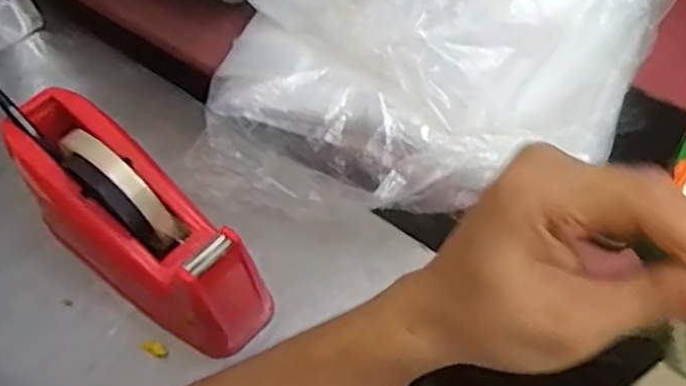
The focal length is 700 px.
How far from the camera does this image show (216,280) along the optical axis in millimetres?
466

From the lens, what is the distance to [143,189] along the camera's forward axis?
467mm

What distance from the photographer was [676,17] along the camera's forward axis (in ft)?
2.017

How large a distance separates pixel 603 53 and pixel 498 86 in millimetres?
100

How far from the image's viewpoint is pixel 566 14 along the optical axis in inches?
23.65

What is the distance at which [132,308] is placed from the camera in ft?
1.697

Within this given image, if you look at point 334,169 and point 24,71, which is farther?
point 24,71

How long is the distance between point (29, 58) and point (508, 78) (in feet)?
1.458

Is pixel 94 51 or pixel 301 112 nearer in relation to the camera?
pixel 301 112

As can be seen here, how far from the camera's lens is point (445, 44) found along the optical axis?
599 mm

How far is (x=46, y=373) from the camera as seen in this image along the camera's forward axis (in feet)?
1.633

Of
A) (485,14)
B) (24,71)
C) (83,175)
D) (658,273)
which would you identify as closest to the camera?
(658,273)

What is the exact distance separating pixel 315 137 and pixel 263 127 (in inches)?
1.61

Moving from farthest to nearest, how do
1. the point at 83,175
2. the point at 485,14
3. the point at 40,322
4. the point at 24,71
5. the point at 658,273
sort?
the point at 24,71 > the point at 485,14 > the point at 40,322 > the point at 83,175 > the point at 658,273

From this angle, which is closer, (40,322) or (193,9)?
(40,322)

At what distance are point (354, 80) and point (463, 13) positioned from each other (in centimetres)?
12.2

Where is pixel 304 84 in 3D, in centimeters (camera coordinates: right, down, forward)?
(-2.9, -8.5, 56.0)

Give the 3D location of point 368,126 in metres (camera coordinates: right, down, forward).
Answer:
(0.020, -0.050, 0.534)

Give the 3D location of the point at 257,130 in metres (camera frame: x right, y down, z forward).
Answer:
(-0.064, -0.047, 0.544)

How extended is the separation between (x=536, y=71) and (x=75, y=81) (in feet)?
1.426

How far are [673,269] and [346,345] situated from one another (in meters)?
0.132

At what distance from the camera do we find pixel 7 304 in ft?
1.726

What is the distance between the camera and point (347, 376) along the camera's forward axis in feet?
0.961
